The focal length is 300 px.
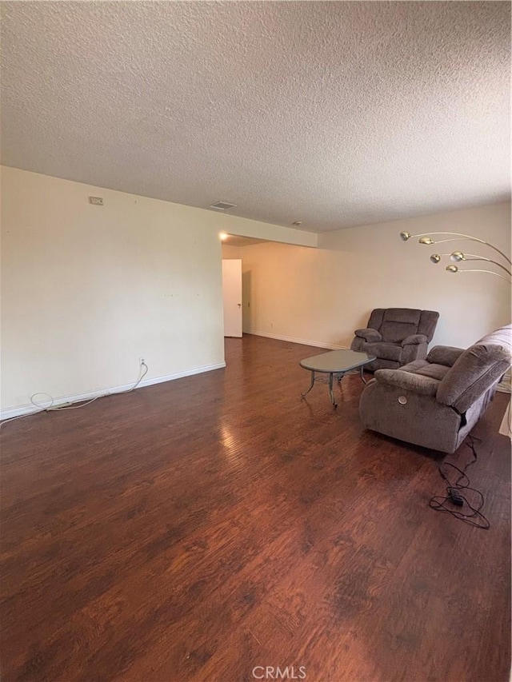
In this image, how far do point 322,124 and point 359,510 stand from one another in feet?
8.53

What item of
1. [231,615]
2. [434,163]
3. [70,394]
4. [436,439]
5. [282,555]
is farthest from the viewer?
[70,394]

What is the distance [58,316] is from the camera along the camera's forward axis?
3.32 m

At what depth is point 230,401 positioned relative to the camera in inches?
142

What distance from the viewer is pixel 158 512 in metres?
1.85

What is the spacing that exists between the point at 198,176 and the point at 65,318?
218 centimetres

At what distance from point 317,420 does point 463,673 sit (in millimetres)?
2048

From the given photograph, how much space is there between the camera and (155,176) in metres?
3.07

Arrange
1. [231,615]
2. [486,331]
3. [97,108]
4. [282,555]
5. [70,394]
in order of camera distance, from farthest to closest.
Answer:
[486,331] > [70,394] > [97,108] > [282,555] > [231,615]

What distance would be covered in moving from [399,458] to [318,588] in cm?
138

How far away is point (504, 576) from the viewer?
1.44 m

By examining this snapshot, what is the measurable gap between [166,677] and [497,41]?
9.87ft

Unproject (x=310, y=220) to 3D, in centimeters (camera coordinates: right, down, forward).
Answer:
(93, -209, 511)

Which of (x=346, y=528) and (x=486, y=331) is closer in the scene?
(x=346, y=528)

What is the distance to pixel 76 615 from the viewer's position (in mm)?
1268

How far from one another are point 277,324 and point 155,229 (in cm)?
419

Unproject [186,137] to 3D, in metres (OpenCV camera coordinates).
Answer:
(-0.53, -1.55, 2.24)

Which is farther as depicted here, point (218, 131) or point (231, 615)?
point (218, 131)

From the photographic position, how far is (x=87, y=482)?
214cm

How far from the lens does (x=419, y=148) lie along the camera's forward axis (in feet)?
8.09

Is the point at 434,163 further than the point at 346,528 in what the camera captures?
Yes

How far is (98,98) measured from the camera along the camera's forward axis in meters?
1.79

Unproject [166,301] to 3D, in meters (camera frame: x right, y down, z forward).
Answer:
(-1.29, -0.57, 4.26)
